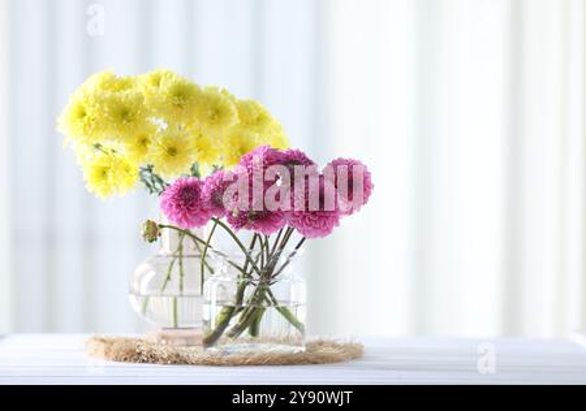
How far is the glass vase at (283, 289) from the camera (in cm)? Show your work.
Opposite edges: (202, 305), (306, 306)
True size ≈ 11.0 cm
Size in the image = sqrt((306 - 202)^2 + (306 - 305)^2) = 104 px
Focal length ≈ 1580 px
Distance from the camera = focal length * true size / size in the image = 1580 * 11.0 / 104 = 167.1 cm
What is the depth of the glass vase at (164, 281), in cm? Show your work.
Opposite edges: (168, 229), (168, 342)
True size ≈ 12.6 cm
Size in the image = 342 - 229 = 113 px
Distance from the camera = focal length * true size / size in the image = 1580 * 12.6 / 113 = 176.2 cm
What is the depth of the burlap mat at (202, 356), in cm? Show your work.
Opposite edges: (87, 349), (362, 353)
True size ≈ 29.5 cm
Size in the image = sqrt((362 - 87)^2 + (353 - 349)^2) = 275 px
Distance from the camera = focal length * true size / size in the image = 1580 * 29.5 / 275 = 169.5 cm
